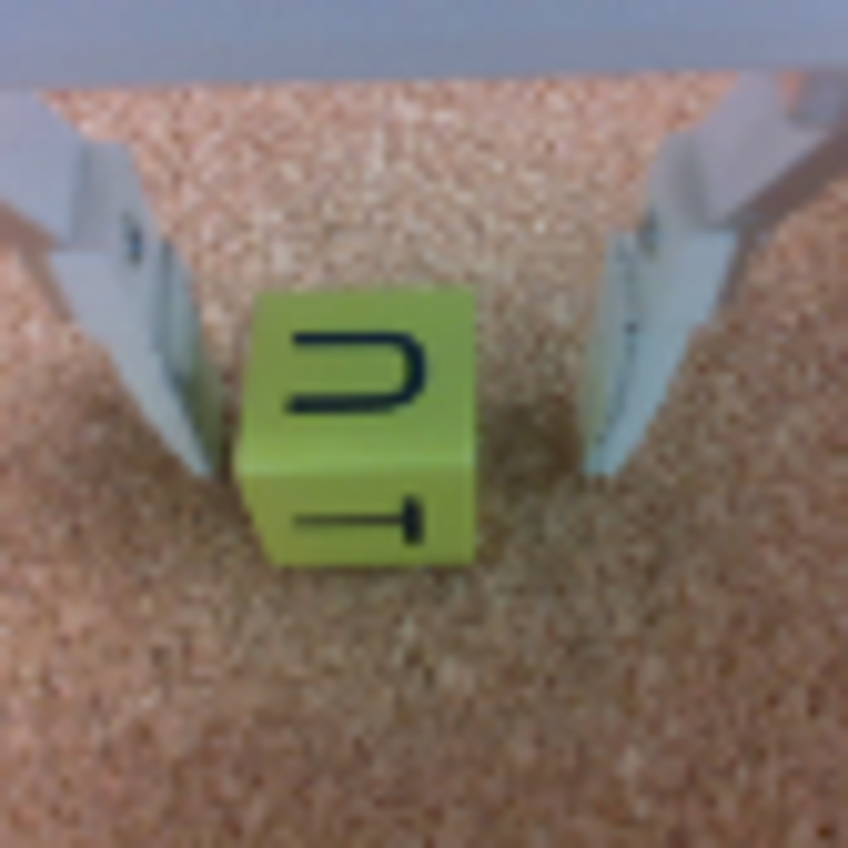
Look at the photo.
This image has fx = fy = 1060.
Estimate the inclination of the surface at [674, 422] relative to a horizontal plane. ~0°
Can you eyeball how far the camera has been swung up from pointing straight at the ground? ~31°
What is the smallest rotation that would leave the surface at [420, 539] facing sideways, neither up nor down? ~1°
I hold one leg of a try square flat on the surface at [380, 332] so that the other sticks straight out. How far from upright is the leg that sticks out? ~1°
